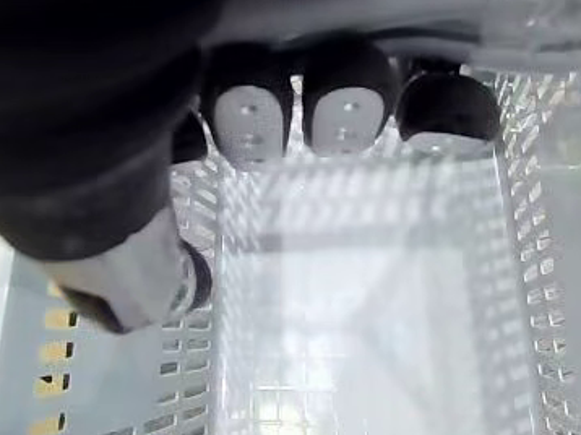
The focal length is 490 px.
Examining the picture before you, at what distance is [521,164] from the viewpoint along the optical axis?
31.0cm

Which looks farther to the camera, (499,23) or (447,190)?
(447,190)

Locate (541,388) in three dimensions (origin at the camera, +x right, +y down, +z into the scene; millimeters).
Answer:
(149, 101, 322)

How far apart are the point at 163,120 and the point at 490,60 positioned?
0.06m

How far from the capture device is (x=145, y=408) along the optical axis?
0.27 meters

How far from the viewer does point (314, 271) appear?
1.176 ft

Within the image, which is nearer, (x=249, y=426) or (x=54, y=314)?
(x=54, y=314)

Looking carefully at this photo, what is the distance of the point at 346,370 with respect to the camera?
13.48 inches

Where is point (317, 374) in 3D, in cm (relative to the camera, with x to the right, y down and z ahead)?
(1.7, 10.4, 34.4)

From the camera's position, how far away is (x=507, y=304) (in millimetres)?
337

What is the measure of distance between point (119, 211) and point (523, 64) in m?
0.07

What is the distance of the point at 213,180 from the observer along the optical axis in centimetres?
36.3

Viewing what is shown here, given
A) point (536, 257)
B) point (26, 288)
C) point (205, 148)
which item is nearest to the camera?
point (205, 148)

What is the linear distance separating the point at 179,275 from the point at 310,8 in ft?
0.18

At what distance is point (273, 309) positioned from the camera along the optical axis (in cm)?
35.6

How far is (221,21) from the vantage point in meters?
0.08

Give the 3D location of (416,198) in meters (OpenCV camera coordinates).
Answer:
(0.089, -0.014, 0.361)

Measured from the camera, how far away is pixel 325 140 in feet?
0.32

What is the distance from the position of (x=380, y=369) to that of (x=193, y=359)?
0.12 m

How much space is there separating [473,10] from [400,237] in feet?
0.95

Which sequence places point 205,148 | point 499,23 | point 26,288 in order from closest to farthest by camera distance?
point 499,23, point 205,148, point 26,288

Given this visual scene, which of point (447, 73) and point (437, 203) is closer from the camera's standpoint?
point (447, 73)
